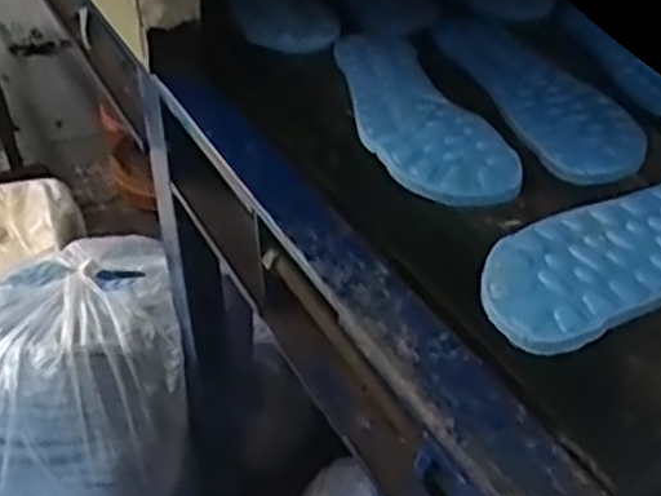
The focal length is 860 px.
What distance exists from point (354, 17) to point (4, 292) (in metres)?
0.492

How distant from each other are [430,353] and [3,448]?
0.575 meters

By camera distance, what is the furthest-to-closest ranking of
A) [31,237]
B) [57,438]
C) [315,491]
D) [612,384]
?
[31,237] > [315,491] > [57,438] > [612,384]

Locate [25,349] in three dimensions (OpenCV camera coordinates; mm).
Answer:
(-310, 103, 871)

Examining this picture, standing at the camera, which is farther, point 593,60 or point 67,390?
point 67,390

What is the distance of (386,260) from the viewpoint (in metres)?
0.480

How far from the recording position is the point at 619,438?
38.1 centimetres

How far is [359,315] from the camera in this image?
437 millimetres

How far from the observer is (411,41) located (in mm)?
727

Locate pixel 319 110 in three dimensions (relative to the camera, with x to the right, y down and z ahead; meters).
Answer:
(-0.008, -0.102, 0.631)

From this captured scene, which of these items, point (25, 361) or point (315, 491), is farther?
point (315, 491)

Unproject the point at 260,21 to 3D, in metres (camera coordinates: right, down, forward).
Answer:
(-0.061, -0.195, 0.735)

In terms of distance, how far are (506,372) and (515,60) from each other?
0.357 m

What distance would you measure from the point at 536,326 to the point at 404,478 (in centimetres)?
11.1

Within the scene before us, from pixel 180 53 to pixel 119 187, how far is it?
1321mm

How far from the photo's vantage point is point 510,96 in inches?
24.85

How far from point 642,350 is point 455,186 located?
160 mm

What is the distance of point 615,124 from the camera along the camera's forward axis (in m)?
0.593

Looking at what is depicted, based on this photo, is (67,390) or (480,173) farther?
(67,390)

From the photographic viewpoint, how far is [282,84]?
2.161 feet

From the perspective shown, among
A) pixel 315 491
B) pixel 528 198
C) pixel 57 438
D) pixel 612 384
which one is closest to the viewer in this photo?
pixel 612 384

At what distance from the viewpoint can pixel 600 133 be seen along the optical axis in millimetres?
582

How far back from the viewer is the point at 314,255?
0.477m
